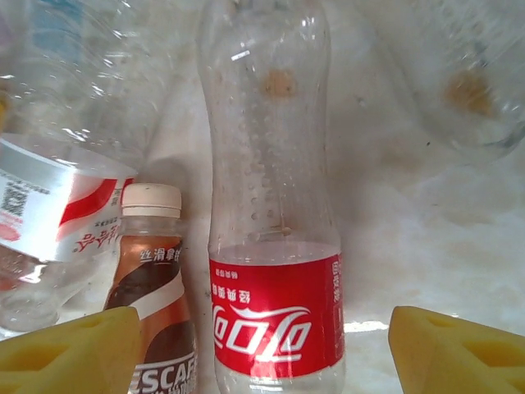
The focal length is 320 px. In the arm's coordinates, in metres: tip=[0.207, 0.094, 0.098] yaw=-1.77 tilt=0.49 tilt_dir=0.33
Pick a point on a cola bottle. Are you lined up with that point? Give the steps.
Cola bottle: pixel (279, 320)
Where the gripper would land: (286, 288)
Offset right in the image ≈ -0.003 m
Offset up in the image ≈ -0.012 m
Image right, in the arm's axes = (cos(yaw), sin(yaw)) = (cos(-1.77), sin(-1.77)) = (-0.198, -0.980)
Image up, in the arm's axes = (-sin(yaw), cos(yaw)) = (0.980, -0.198)
Move = offset right · image right + offset up · image up = -0.003 · (-0.198, -0.980) + (-0.012) · (0.980, -0.198) = (-0.011, 0.005) m
Target = tip + move = (0.207, 0.094) + (-0.011, 0.005) = (0.196, 0.099) m
Distance to move = √((-0.011)² + 0.005²) = 0.012 m
Lined up (within 0.02 m)? 0.012 < 0.02, so yes
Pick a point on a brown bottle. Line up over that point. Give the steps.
Brown bottle: pixel (159, 328)
Where the gripper would land: (286, 288)
Offset right in the image ≈ -0.068 m
Offset up in the image ≈ -0.031 m
Image right, in the arm's axes = (cos(yaw), sin(yaw)) = (cos(-1.77), sin(-1.77)) = (-0.198, -0.980)
Image up, in the arm's axes = (-sin(yaw), cos(yaw)) = (0.980, -0.198)
Move = offset right · image right + offset up · image up = -0.068 · (-0.198, -0.980) + (-0.031) · (0.980, -0.198) = (-0.017, 0.073) m
Target = tip + move = (0.207, 0.094) + (-0.017, 0.073) = (0.190, 0.167) m
Distance to move = √((-0.017)² + 0.073²) = 0.075 m
Lined up before the move (within 0.02 m)? 0.075 ≥ 0.02, so no
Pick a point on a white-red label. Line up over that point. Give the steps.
White-red label: pixel (50, 222)
Where the gripper would land: (286, 288)
Offset right in the image ≈ -0.114 m
Offset up in the image ≈ 0.024 m
Image right, in the arm's axes = (cos(yaw), sin(yaw)) = (cos(-1.77), sin(-1.77)) = (-0.198, -0.980)
Image up, in the arm's axes = (-sin(yaw), cos(yaw)) = (0.980, -0.198)
Move = offset right · image right + offset up · image up = -0.114 · (-0.198, -0.980) + 0.024 · (0.980, -0.198) = (0.046, 0.107) m
Target = tip + move = (0.207, 0.094) + (0.046, 0.107) = (0.253, 0.201) m
Distance to move = √(0.046² + 0.107²) = 0.116 m
Lined up before the move (within 0.02 m)? 0.116 ≥ 0.02, so no
